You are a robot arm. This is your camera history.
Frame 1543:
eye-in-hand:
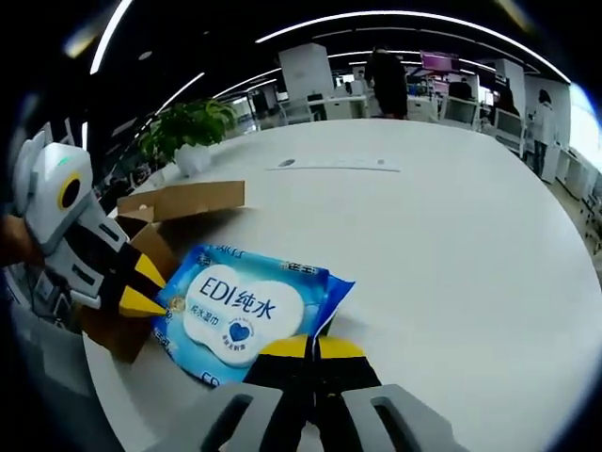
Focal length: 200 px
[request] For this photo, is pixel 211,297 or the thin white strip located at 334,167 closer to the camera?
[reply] pixel 211,297
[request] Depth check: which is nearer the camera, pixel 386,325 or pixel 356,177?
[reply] pixel 386,325
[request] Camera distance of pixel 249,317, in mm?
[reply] approx. 131 mm
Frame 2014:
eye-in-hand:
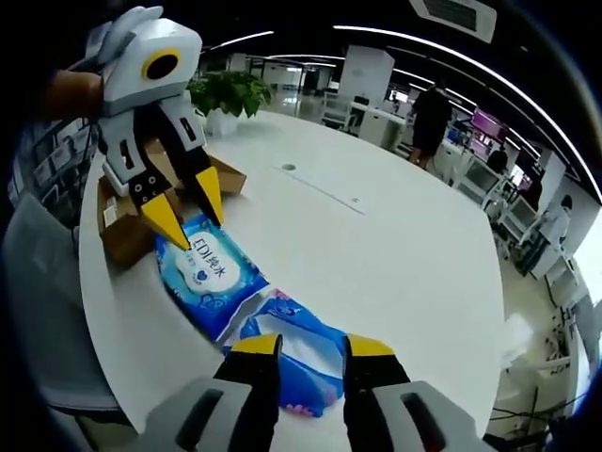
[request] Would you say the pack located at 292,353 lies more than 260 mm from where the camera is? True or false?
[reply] false
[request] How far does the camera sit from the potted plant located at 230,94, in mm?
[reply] approx. 552 mm
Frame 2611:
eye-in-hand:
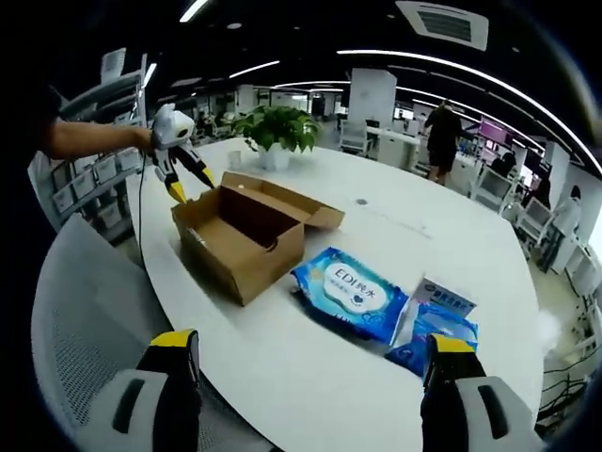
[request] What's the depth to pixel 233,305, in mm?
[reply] approx. 304 mm
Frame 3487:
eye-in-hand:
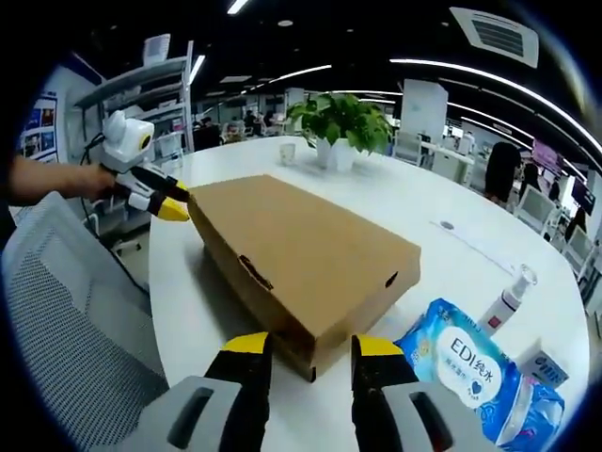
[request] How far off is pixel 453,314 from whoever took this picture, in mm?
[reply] approx. 172 mm
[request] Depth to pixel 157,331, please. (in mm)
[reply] approx. 179 mm
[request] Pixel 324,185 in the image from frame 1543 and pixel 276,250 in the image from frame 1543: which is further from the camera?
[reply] pixel 324,185 in the image from frame 1543
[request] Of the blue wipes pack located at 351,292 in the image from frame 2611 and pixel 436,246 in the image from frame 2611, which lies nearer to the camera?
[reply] the blue wipes pack located at 351,292 in the image from frame 2611
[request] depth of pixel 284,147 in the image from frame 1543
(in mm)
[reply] approx. 573 mm
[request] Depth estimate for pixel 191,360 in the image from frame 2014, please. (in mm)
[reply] approx. 178 mm
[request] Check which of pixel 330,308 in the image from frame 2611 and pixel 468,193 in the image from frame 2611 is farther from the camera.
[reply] pixel 468,193 in the image from frame 2611
